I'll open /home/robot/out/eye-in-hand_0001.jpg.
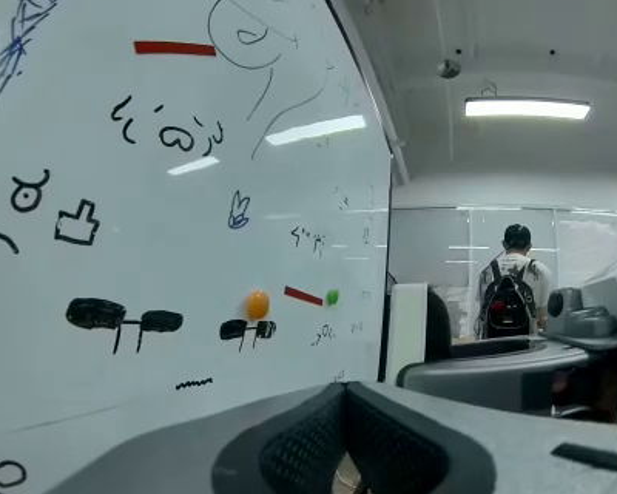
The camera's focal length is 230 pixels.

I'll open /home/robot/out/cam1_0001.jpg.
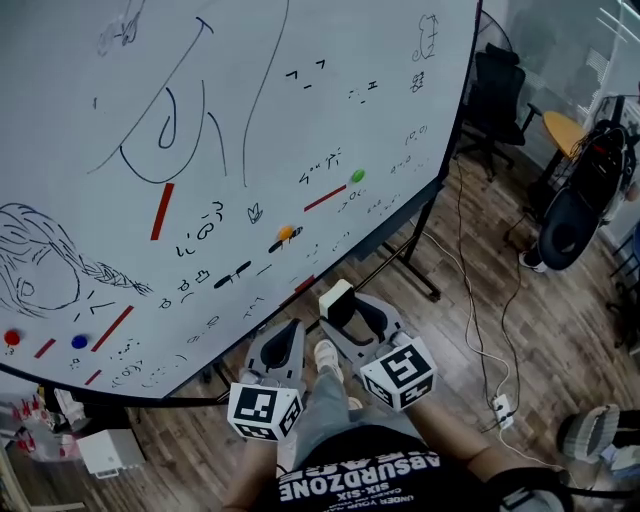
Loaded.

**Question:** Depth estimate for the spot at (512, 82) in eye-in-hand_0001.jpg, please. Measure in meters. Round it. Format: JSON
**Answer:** {"estimate_m": 1.6}

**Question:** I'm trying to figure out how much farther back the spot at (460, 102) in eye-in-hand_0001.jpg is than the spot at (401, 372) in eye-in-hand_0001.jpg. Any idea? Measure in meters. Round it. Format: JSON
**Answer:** {"estimate_m": 2.0}

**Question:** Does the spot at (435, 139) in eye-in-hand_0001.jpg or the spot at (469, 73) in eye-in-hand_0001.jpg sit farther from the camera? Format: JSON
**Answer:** {"estimate": "spot at (435, 139) in eye-in-hand_0001.jpg"}

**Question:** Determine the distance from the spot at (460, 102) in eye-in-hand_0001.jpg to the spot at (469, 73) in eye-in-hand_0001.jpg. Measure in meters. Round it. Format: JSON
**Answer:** {"estimate_m": 0.4}

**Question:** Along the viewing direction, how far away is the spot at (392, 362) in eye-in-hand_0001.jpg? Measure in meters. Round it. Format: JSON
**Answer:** {"estimate_m": 0.1}

